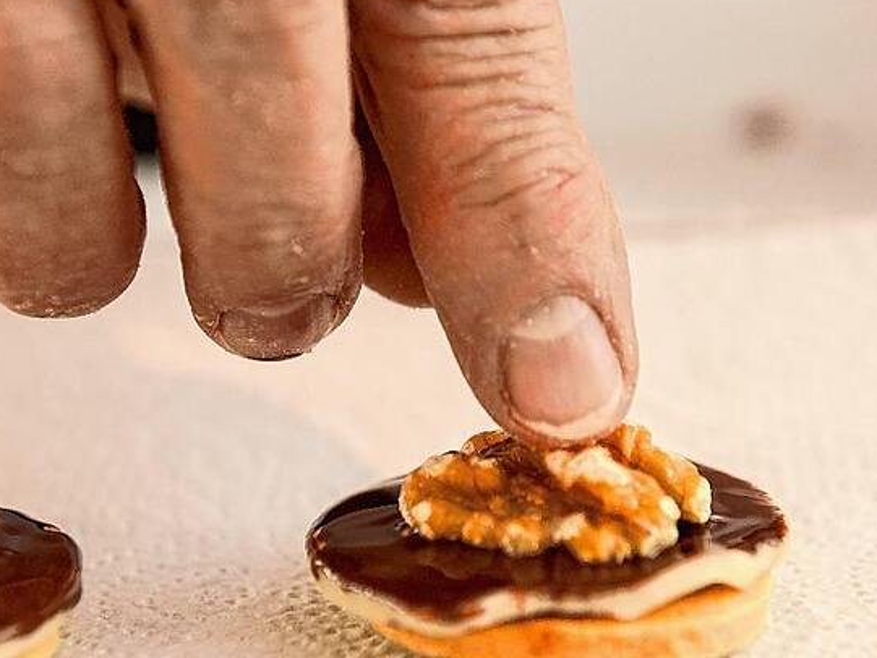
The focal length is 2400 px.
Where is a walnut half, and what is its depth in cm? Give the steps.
Pixel: (558, 496)
Edges: (399, 496), (707, 496)
Span in the image = 707 − 399 = 308 px
Actual span ≈ 2.8 cm
Depth = focal length × actual span ÷ span in the image = 2400 × 2.8 ÷ 308 = 21.8 cm
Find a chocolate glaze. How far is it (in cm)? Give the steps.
Pixel: (480, 571)
Edges: (312, 564), (785, 535)
Span in the image = √((785 − 312)² + (564 − 535)²) = 474 px
Actual span ≈ 4.3 cm
Depth = focal length × actual span ÷ span in the image = 2400 × 4.3 ÷ 474 = 21.8 cm
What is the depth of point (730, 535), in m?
0.216
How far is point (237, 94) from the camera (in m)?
0.190
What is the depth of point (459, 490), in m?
0.224
